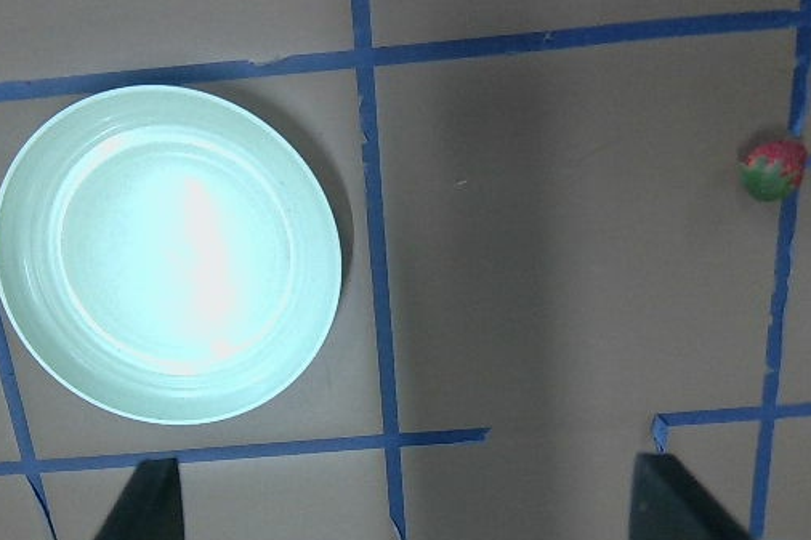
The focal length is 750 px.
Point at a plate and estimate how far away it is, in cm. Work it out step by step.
Pixel: (169, 255)
Edge pixels: (166, 87), (166, 422)
Span in the image = 422 - 87 = 335 px
Actual span: about 19.8 cm
Distance = focal length * actual span / span in the image = 750 * 19.8 / 335 = 44.3 cm
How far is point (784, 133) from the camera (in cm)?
42.0
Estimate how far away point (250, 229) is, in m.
0.434
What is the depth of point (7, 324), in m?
0.460
